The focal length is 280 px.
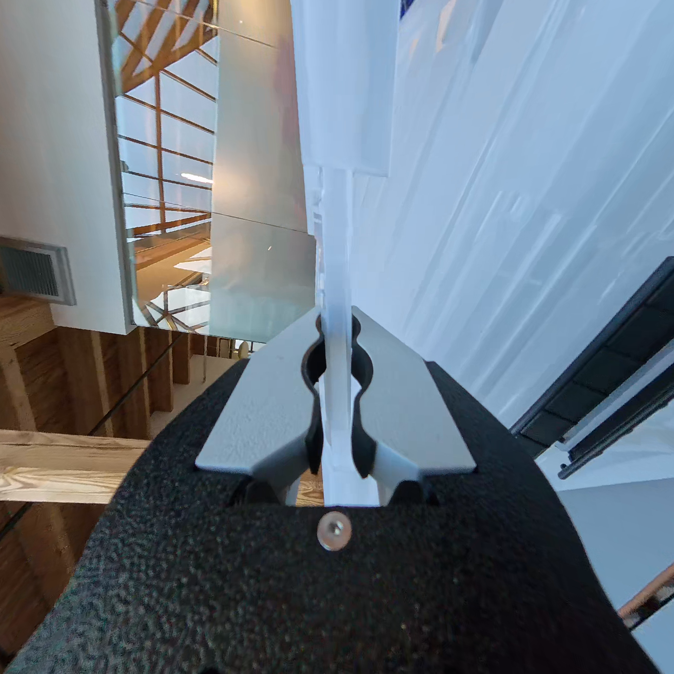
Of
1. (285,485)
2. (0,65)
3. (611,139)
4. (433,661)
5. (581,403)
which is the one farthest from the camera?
(0,65)

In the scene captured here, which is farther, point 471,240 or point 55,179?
point 55,179

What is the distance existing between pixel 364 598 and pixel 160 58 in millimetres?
2454

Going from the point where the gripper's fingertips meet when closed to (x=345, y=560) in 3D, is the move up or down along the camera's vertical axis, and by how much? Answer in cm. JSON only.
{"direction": "down", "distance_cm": 5.1}

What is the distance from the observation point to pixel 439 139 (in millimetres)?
214

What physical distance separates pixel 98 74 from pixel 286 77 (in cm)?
102.5

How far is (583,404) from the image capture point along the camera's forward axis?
147mm

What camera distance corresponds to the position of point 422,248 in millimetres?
214

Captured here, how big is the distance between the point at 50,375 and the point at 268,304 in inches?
98.38

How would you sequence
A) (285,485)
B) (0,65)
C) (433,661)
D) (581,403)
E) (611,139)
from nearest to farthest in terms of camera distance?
(433,661), (285,485), (611,139), (581,403), (0,65)

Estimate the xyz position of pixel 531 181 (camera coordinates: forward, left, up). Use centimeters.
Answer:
(14.1, -9.7, 7.7)

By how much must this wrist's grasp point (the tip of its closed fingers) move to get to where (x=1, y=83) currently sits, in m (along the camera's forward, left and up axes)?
(1.368, 1.801, 1.349)

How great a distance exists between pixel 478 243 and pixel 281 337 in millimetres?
126

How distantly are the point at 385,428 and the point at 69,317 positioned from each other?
9.274 feet

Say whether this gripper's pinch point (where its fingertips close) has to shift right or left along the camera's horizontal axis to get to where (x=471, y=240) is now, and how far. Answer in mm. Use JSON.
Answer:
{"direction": "right", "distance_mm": 81}

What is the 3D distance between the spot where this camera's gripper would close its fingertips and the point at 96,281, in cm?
254.2

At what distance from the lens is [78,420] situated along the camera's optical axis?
3.35 metres

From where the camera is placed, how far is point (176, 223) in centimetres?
197.2

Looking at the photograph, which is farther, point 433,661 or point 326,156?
point 326,156

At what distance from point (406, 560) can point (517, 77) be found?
0.23 metres

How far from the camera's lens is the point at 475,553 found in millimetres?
47

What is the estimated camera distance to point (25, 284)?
192.2cm

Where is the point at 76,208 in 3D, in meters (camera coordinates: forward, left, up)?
(1.804, 1.660, 0.821)

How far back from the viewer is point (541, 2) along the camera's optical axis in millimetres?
144

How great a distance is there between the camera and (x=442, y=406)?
80 millimetres

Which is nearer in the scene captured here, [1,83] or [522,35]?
[522,35]

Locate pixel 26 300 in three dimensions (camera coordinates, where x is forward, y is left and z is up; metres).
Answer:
(1.949, 2.142, 0.250)
